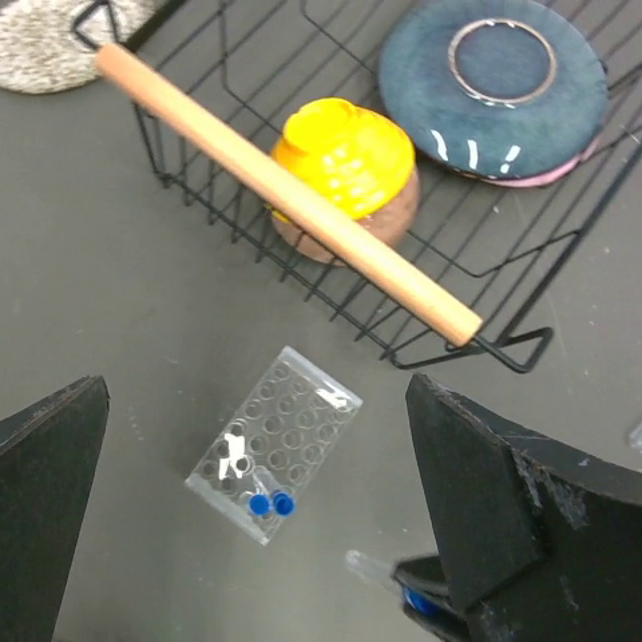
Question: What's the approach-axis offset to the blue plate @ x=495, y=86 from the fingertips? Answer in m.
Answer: Approx. 0.373 metres

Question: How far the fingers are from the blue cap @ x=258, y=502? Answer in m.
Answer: Approx. 0.214 metres

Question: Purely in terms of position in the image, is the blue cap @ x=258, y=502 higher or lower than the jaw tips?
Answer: Lower

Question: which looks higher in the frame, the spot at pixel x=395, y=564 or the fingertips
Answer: The fingertips

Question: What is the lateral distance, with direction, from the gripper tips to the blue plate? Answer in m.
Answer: 0.210 metres right

